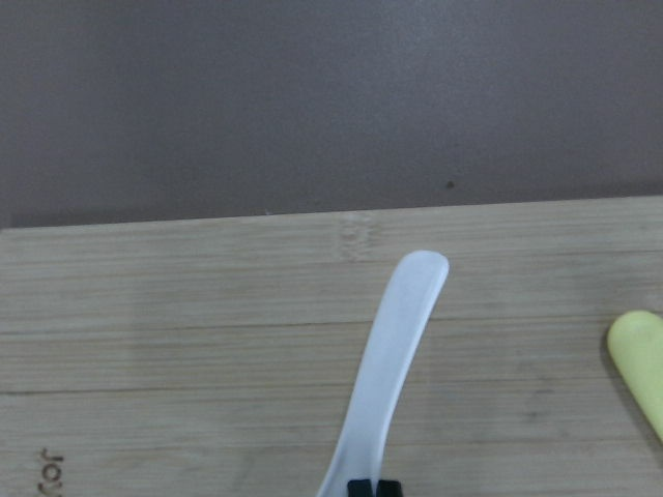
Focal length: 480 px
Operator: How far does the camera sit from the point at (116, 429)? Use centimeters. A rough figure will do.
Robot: 18 cm.
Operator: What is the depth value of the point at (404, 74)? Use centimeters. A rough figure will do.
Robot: 20 cm.
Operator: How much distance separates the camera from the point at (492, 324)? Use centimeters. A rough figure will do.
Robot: 18 cm.
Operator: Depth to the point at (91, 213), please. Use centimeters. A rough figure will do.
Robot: 20 cm.
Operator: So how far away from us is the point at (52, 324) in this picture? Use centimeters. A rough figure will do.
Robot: 18 cm.
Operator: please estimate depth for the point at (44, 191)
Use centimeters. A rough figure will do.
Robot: 20 cm.
